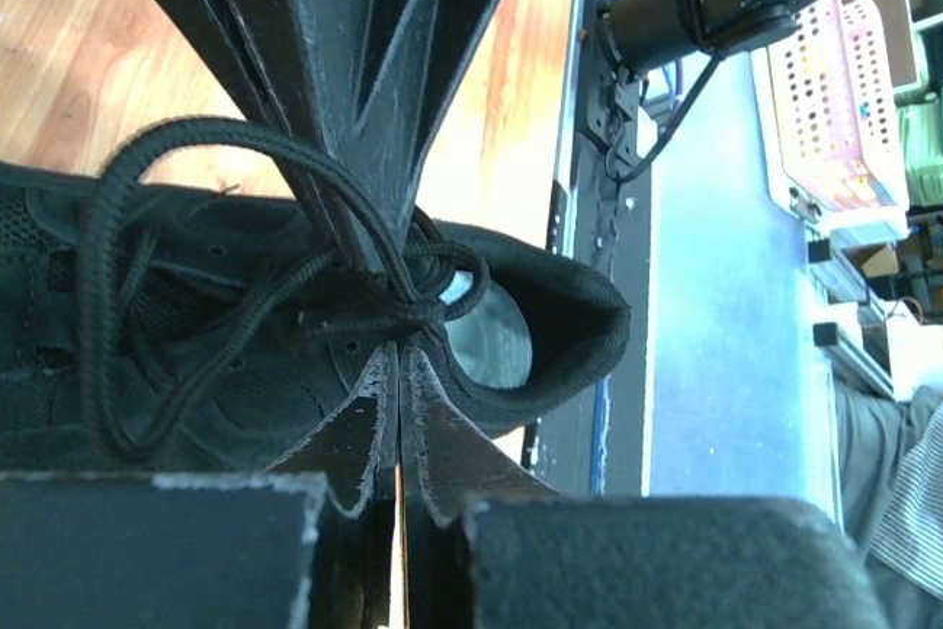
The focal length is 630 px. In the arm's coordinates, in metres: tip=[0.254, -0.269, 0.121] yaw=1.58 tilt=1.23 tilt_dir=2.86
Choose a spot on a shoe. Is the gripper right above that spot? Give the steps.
Shoe: at (32, 313)
Where the gripper would land: (337, 368)
Error right in the image ≈ -0.071 m
Error up in the image ≈ 0.008 m
Image right, in the arm's axes = (cos(yaw), sin(yaw)) = (cos(1.58), sin(1.58)) = (-0.009, 1.000)
Image up, in the arm's axes = (-sin(yaw), cos(yaw)) = (-1.000, -0.009)
Move = error right · image right + error up · image up = -0.071 · (-0.009, 1.000) + 0.008 · (-1.000, -0.009) = (-0.007, -0.071) m
Goal = tip + move = (0.254, -0.269) + (-0.007, -0.071) = (0.247, -0.340) m
Length of the move = √((-0.007)² + (-0.071)²) = 0.071 m
Lined up (within 0.02 m)? 0.071 ≥ 0.02, so no
